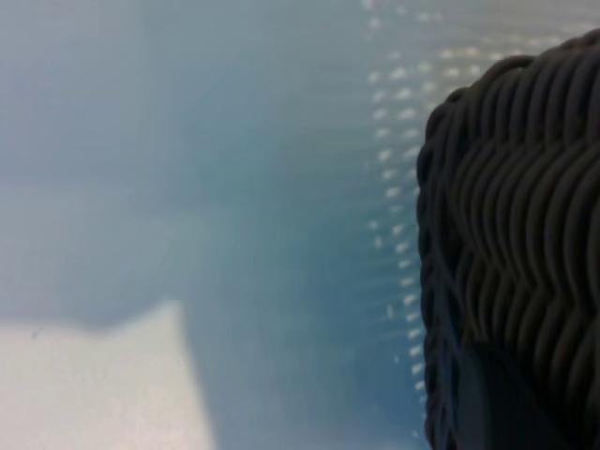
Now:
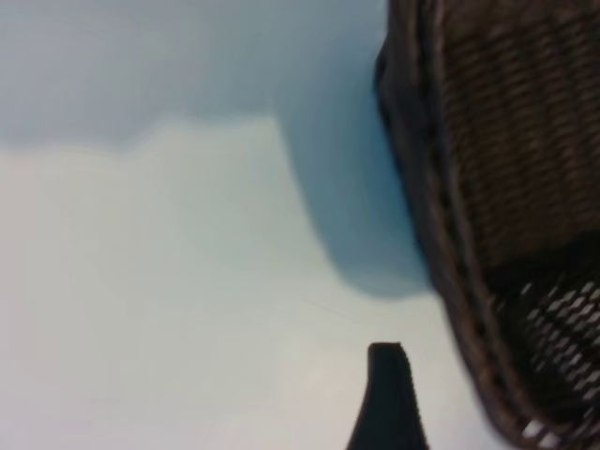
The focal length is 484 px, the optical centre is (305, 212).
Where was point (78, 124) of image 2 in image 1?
out of view
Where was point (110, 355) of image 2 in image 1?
out of view
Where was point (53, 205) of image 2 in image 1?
out of view
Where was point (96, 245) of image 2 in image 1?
out of view
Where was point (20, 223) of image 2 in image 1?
out of view
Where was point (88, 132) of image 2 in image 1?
out of view
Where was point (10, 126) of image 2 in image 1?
out of view
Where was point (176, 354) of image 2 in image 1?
out of view
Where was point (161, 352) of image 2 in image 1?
out of view
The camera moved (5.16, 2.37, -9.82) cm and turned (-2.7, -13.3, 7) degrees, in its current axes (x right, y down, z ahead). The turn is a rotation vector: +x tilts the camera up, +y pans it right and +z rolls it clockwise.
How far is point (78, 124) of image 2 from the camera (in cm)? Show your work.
Match in image 1: out of view, so can't triangulate
Depth by eye ~ 21.7 cm
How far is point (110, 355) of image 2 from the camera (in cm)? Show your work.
Match in image 1: out of view, so can't triangulate
Depth by eye ~ 22.5 cm
